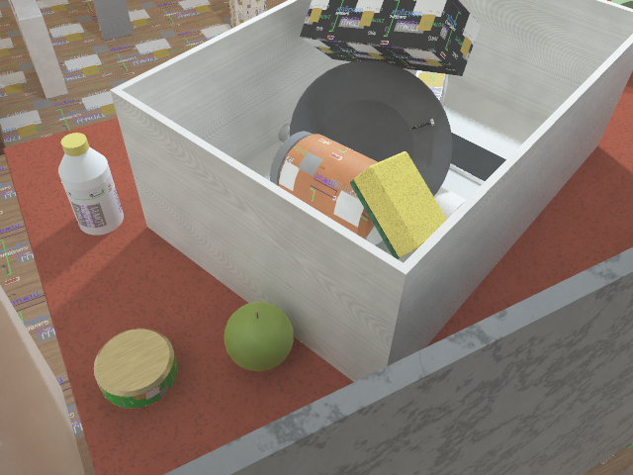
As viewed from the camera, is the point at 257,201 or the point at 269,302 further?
the point at 269,302

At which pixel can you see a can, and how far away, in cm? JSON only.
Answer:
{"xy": [135, 368], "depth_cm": 63.4}

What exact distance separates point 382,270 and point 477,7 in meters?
0.639

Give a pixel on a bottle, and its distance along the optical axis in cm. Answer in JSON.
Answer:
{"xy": [89, 186], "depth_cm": 74.9}

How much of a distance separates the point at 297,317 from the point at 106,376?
0.697 feet

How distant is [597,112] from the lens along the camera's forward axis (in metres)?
0.814

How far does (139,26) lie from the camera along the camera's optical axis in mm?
2582

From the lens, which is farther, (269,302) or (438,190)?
(438,190)

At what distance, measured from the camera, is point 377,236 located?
0.649m

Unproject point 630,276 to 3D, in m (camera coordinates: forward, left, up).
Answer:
(0.514, -0.272, -0.034)

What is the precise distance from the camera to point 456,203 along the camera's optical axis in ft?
2.475

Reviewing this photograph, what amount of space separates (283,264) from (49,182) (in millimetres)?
457

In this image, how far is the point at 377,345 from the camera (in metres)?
0.588

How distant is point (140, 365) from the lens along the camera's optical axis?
63.7cm

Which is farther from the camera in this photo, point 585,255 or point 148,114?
point 585,255

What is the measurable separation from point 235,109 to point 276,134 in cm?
11.9

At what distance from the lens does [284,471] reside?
42.6 centimetres

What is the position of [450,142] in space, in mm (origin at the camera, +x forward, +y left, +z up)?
(771, -174, 123)

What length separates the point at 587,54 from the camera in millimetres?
889
